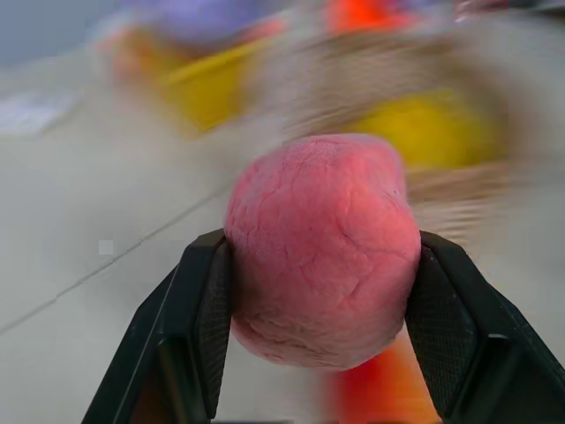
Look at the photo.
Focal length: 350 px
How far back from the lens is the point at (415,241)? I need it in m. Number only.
0.081
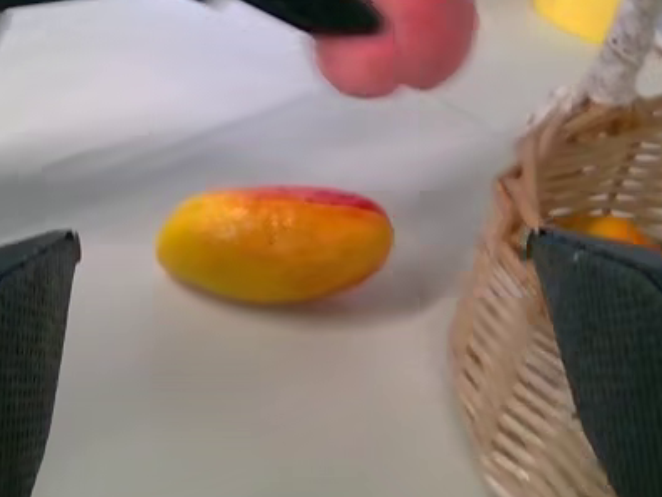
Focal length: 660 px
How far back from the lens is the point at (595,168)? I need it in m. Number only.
0.299
